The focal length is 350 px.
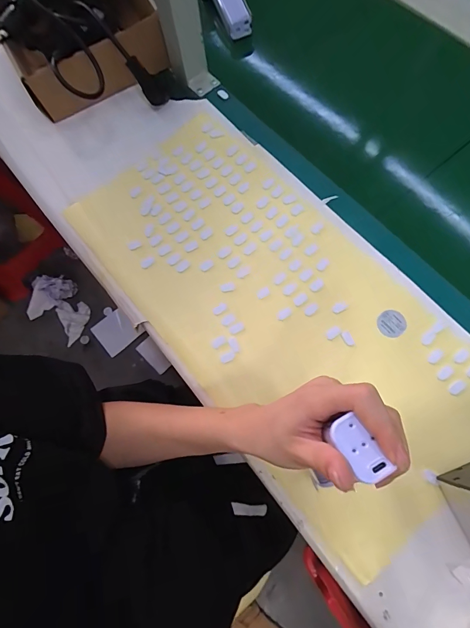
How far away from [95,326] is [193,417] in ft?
3.211

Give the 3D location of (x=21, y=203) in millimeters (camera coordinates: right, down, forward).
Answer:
(-641, -333, 1050)

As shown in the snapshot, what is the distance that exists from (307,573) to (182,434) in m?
0.874

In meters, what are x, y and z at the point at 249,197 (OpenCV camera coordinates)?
(0.018, -0.147, 0.440)

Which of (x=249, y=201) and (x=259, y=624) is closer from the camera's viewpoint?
(x=249, y=201)

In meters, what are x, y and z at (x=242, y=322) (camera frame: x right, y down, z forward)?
(0.009, 0.010, 0.389)

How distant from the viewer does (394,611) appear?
307mm

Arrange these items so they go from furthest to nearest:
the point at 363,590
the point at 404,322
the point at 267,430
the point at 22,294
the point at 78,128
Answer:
1. the point at 22,294
2. the point at 78,128
3. the point at 404,322
4. the point at 363,590
5. the point at 267,430

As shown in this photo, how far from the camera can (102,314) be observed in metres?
1.237

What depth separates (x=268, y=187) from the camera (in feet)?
1.447

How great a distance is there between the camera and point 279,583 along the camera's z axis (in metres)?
0.946

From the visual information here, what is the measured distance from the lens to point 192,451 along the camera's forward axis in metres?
0.344

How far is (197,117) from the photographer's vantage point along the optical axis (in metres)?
0.472

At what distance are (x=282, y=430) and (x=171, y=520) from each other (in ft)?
0.852

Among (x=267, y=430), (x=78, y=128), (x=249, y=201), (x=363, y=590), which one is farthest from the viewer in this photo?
(x=78, y=128)

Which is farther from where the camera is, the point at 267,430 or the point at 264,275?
the point at 264,275

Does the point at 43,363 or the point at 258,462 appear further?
the point at 43,363

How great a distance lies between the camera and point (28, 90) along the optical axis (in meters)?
0.460

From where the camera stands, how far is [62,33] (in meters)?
0.464

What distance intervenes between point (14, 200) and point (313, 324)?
105.6 cm

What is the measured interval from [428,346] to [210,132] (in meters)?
0.378

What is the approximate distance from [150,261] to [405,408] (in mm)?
326

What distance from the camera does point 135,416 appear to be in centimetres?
38.1
